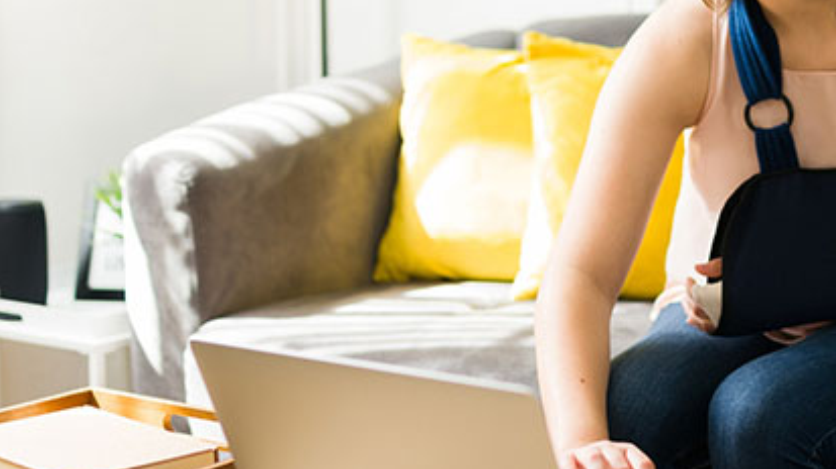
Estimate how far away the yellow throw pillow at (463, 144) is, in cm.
226.4
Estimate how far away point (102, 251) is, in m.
2.46
